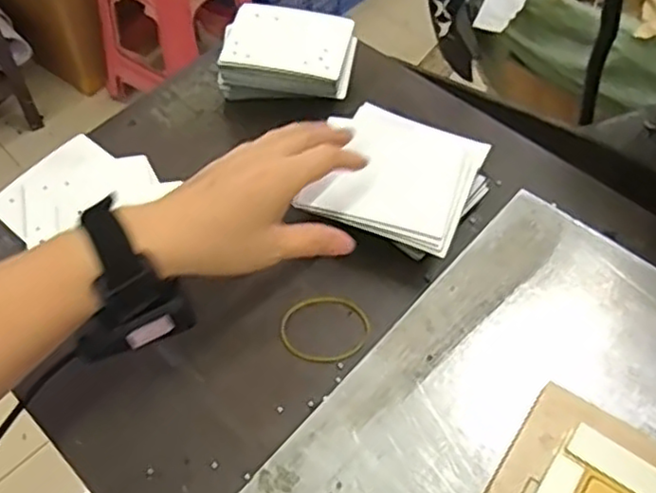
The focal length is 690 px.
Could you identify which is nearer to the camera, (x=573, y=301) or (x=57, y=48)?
(x=573, y=301)

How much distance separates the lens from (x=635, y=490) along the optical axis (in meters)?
0.385

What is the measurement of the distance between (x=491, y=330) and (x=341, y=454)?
5.05 inches

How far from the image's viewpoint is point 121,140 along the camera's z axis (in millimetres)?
592

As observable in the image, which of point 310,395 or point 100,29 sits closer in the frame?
point 310,395

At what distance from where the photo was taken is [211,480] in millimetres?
433

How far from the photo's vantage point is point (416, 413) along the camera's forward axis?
42.7cm

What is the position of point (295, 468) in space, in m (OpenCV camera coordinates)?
(-0.020, 0.130, 0.407)

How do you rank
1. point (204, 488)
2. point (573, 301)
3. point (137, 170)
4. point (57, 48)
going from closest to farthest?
point (204, 488)
point (573, 301)
point (137, 170)
point (57, 48)

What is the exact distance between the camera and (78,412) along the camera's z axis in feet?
1.453

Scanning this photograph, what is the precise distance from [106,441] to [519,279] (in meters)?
0.293

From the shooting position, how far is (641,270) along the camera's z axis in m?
0.491

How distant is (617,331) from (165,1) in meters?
1.404

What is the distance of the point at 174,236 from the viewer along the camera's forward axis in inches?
14.79

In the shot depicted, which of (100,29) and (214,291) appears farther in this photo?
(100,29)

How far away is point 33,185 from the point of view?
1.759ft

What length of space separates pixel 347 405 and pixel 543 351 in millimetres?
130

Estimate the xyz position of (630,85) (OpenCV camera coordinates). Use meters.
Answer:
(0.418, -0.224, 0.999)

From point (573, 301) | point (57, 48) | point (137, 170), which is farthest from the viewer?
point (57, 48)

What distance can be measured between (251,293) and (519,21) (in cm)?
75.4

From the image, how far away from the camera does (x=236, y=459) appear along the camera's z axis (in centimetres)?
43.9

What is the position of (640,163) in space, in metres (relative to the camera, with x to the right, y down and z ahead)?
(0.283, -0.076, 0.659)

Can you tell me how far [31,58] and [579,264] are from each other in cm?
167.5
